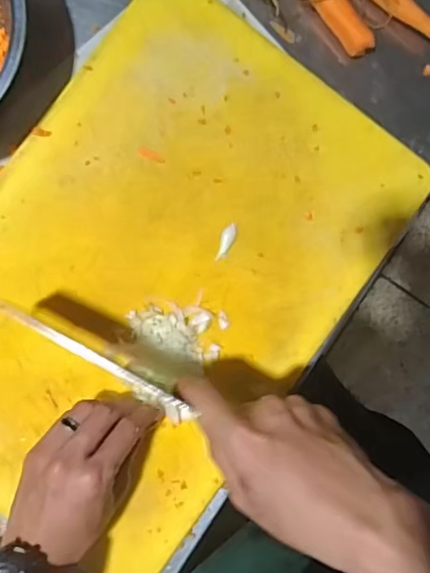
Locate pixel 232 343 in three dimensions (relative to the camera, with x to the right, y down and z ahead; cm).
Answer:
(1.5, 4.8, 46.1)

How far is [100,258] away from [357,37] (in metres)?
0.283

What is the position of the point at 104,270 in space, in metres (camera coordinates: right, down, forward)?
(-0.090, -0.013, 0.455)

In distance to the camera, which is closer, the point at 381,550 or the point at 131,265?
the point at 381,550

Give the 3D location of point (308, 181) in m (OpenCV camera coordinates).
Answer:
(0.080, -0.090, 0.459)

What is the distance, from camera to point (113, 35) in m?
0.455

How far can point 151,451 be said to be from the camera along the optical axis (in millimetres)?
458

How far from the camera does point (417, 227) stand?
1.281 m

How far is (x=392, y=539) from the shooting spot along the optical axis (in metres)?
0.292

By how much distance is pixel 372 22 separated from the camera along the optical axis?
47.6 centimetres

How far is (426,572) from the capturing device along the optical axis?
28.6 centimetres

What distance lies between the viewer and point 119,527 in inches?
18.05

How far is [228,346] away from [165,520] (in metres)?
0.153

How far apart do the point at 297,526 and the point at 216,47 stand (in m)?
0.370

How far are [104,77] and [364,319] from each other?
3.176ft

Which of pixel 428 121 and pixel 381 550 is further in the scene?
pixel 428 121

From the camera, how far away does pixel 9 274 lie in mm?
448

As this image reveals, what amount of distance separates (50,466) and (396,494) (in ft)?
0.755

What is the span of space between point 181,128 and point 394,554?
344mm

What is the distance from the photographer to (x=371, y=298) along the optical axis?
1.278 metres

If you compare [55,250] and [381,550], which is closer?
[381,550]
